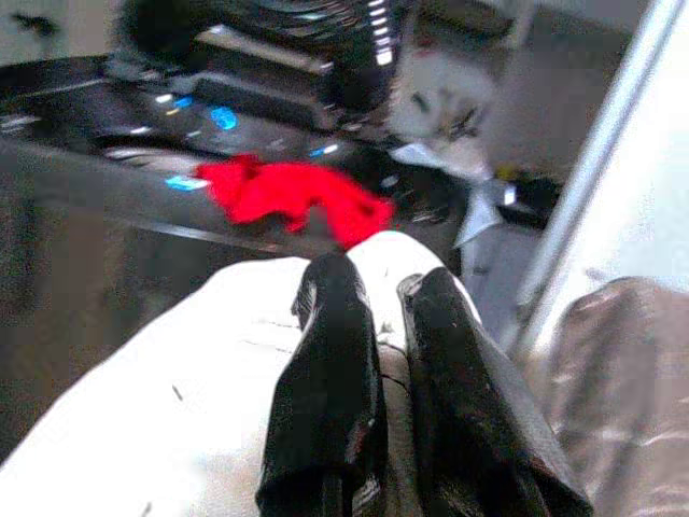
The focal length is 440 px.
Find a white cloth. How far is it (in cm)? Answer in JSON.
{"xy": [156, 433], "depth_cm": 9.0}
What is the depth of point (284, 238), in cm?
42.0
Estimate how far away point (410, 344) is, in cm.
7.6
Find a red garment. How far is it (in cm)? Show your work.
Position in the image: (252, 189)
Edges: (198, 175), (390, 220)
Apparent span = sqrt((390 - 198)^2 + (220 - 175)^2) = 197 px
Physical span ≈ 18.7 cm
Distance = focal length * physical span / apparent span = 440 * 18.7 / 197 = 41.8 cm
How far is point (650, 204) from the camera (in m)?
0.385
